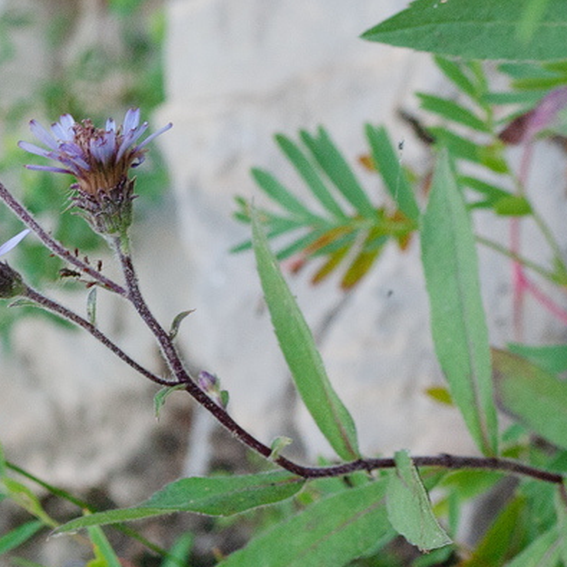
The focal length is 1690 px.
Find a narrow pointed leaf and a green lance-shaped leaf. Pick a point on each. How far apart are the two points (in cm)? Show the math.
Narrow pointed leaf: at (514, 23), depth ~ 29.6 cm
Green lance-shaped leaf: at (457, 303), depth ~ 30.9 cm
Gap across the image ~ 5.1 cm
Depth gap = 30.9 - 29.6 = 1.3 cm
Straight-line distance = sqrt(gap across the image**2 + depth gap**2) = sqrt(5.1**2 + 1.3**2) = 5.3 cm
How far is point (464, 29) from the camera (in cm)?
29.5
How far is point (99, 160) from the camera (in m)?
0.28
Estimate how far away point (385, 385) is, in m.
0.44
